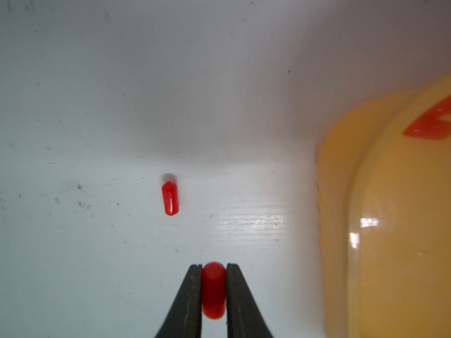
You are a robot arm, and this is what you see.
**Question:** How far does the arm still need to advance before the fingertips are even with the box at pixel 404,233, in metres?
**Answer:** 0.040 m.

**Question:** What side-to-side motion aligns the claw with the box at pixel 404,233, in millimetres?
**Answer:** Right by 136 mm.

